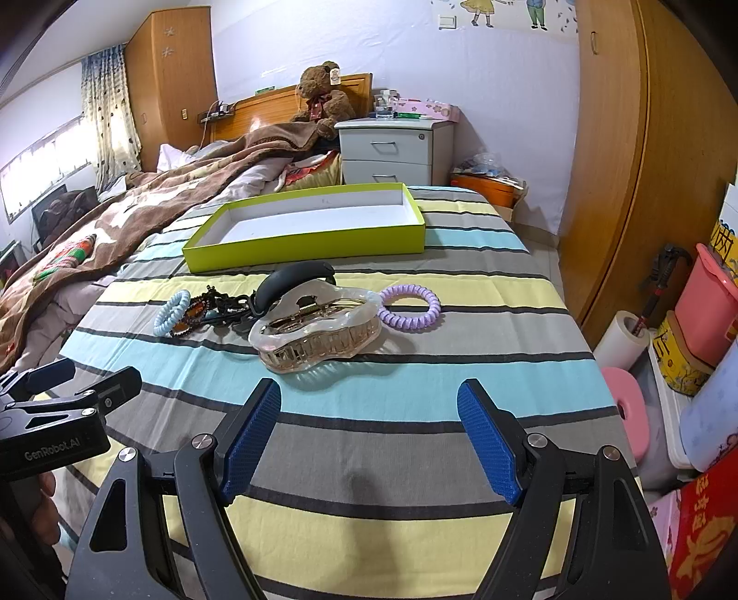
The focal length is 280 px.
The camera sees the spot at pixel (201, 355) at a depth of 7.8 in.
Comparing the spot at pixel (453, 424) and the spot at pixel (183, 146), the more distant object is the spot at pixel (183, 146).
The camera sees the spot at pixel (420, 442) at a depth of 5.7 in.
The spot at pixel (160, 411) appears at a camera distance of 6.2 in.
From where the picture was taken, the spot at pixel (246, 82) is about 57.5 in away.
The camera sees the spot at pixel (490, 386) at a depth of 6.6 in.
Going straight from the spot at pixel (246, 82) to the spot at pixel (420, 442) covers 94.1 in.
